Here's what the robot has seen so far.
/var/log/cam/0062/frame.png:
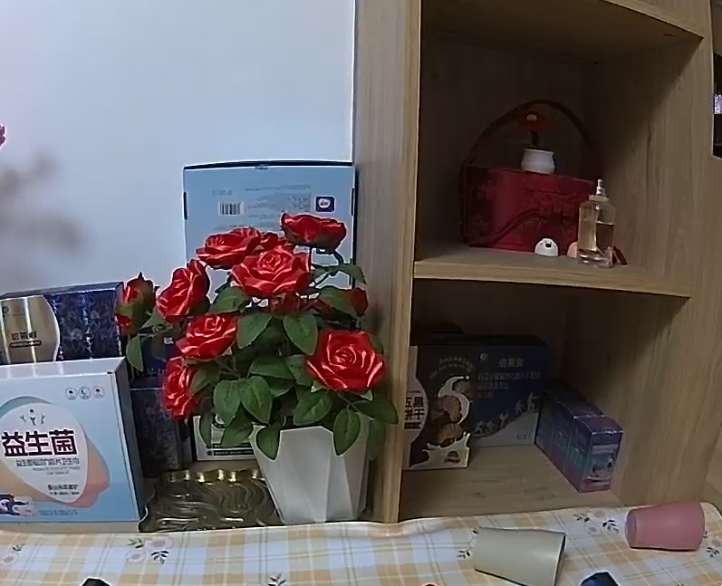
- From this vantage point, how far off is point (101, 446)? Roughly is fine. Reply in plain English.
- 684 mm.
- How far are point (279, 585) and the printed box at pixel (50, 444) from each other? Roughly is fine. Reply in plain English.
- About 381 mm apart.
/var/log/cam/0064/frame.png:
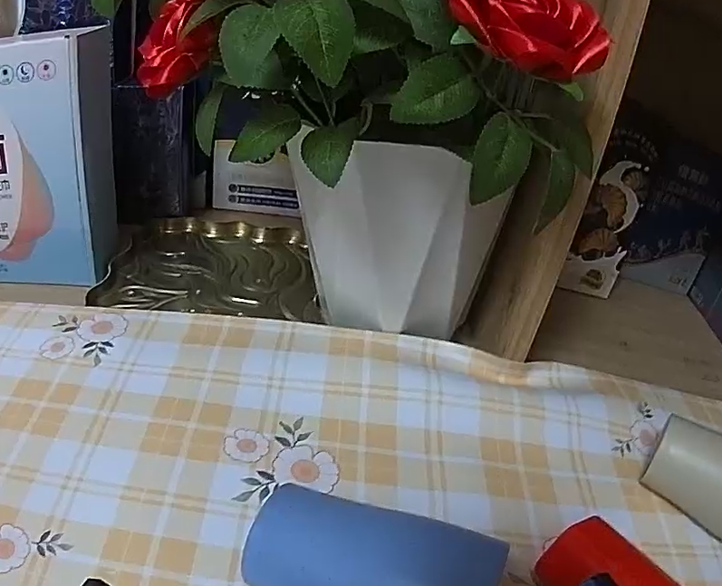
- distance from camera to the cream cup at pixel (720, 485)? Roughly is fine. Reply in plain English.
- I'd estimate 286 mm.
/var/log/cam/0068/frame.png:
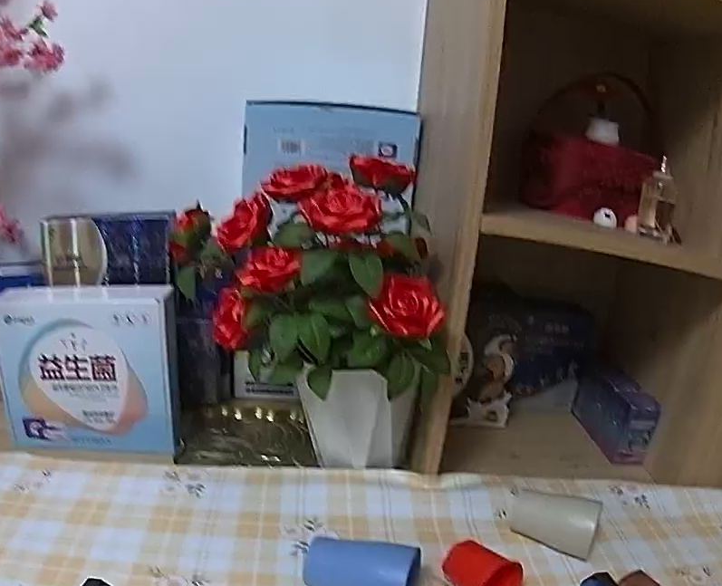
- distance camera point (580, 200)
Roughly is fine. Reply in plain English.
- Roughly 803 mm from the viewpoint.
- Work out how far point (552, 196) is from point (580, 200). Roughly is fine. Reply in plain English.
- Looks like 45 mm.
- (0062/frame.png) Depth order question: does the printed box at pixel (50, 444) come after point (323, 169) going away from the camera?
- No
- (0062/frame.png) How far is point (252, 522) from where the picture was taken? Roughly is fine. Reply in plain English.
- Close to 728 mm.
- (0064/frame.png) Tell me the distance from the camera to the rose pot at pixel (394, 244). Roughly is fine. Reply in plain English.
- Approximately 363 mm.
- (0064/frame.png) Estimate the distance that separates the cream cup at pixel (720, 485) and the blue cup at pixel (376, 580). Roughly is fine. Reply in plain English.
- The distance is about 245 mm.
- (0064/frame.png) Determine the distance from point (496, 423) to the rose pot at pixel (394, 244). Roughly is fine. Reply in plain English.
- My estimate is 134 mm.
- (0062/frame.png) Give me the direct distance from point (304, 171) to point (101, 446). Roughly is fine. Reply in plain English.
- Roughly 504 mm in a straight line.
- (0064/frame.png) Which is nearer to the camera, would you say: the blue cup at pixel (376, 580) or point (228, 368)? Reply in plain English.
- The blue cup at pixel (376, 580) is closer to the camera.
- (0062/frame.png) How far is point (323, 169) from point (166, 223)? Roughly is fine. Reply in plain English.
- It comes to 288 mm.
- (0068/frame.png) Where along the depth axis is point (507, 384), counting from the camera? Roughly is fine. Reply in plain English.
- It's about 890 mm away.
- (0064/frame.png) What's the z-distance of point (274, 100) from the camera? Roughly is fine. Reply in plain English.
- Depth: 320 mm.
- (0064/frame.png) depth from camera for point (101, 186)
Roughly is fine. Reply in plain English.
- Somewhere near 463 mm.
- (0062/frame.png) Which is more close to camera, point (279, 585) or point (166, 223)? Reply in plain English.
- Point (279, 585) is closer to the camera.
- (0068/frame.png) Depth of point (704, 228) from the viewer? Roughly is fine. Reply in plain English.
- Point (704, 228) sits about 737 mm away.
